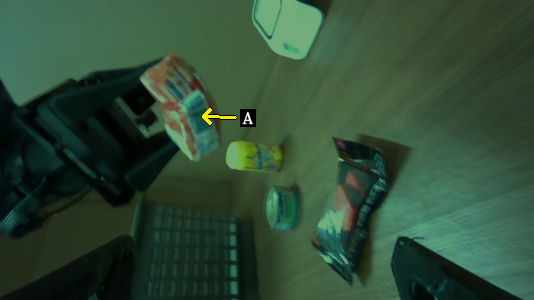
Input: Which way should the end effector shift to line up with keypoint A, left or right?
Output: left
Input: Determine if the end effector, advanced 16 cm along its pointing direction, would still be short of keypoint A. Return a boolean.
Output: false
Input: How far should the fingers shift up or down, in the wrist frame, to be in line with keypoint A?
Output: up 1.7 cm
